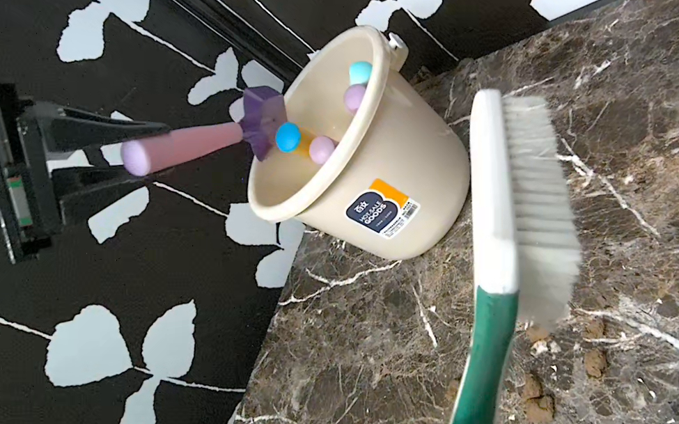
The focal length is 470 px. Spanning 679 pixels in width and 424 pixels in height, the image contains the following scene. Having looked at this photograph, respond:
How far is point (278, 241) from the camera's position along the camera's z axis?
86.7cm

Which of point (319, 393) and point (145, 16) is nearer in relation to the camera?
point (319, 393)

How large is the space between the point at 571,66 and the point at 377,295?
0.345 m

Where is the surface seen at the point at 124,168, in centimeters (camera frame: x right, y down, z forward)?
(-14.6, -2.9, 38.1)

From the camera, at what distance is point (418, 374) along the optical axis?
0.479 meters

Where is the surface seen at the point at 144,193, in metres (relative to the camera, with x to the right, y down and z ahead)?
(-0.268, -0.025, 0.765)

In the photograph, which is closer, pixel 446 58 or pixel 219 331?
pixel 446 58

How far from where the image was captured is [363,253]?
2.150 ft

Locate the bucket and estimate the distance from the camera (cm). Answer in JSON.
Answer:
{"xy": [404, 187], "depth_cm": 46.7}

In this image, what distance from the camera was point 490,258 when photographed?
113 millimetres

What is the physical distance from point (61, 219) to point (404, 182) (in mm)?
266

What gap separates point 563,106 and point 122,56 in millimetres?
628

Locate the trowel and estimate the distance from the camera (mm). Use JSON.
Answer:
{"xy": [193, 143], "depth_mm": 392}

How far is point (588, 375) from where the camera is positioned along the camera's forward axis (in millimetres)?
330

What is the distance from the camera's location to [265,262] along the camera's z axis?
85.1 centimetres

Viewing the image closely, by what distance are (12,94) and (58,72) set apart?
1.484ft

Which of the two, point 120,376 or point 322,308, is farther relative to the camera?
point 120,376

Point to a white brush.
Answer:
(519,187)

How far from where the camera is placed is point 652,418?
0.932 feet

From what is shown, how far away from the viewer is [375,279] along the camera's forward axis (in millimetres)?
608
